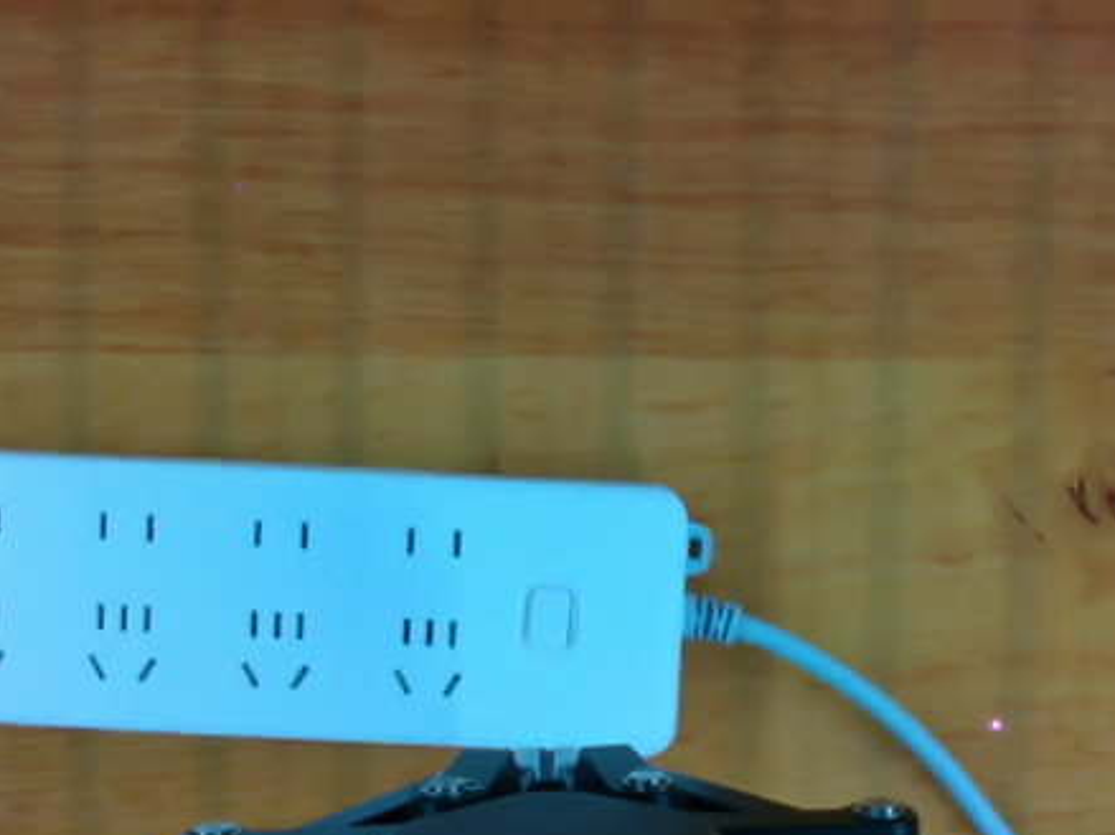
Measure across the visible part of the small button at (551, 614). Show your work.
Actual span ≈ 1.8 cm
Edge pixels: (551, 585), (551, 650)
Span in pixels = 650 − 585 = 65 px
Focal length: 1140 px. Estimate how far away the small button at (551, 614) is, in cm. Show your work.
Depth = focal length × actual span / span in pixels = 1140 × 1.8 / 65 = 31.6 cm
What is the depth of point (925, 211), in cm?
33.0
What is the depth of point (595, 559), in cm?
31.0
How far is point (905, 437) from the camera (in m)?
0.33
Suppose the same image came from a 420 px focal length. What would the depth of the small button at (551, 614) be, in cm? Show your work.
Depth = focal length × actual span / span in pixels = 420 × 1.8 / 65 = 11.6 cm
